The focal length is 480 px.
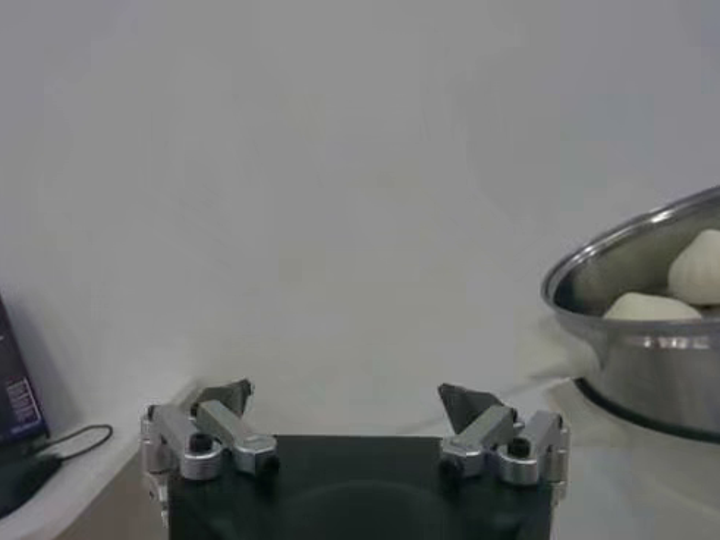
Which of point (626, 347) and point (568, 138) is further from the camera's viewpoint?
point (568, 138)

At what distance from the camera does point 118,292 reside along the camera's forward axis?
73.8cm

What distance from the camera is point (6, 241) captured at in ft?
2.430

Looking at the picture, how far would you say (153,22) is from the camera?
0.671m

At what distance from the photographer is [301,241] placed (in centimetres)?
70.3

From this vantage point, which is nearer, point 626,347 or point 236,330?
point 626,347

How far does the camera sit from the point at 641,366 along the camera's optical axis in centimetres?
29.8

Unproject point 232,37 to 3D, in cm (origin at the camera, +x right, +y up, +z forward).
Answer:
(-18.0, 32.6, 66.5)

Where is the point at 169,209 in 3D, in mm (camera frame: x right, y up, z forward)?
(-289, 92, 712)

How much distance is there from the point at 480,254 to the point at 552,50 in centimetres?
27.5

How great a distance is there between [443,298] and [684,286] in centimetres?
31.3

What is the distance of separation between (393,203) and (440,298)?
0.151m

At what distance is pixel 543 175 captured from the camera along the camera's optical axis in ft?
2.165

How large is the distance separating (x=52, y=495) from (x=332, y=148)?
1.757 ft

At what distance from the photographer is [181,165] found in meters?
0.700

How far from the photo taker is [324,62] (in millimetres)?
661

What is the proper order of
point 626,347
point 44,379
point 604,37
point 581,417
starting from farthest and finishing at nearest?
point 44,379 > point 604,37 > point 581,417 > point 626,347

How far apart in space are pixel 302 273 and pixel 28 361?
1.634 ft

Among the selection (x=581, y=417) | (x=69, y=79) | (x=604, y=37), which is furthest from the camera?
(x=69, y=79)

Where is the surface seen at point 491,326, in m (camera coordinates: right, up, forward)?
(0.186, -0.081, 0.700)

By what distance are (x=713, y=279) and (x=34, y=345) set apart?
912 millimetres

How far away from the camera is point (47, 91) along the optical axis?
2.295ft

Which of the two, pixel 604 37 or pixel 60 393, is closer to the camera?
pixel 604 37
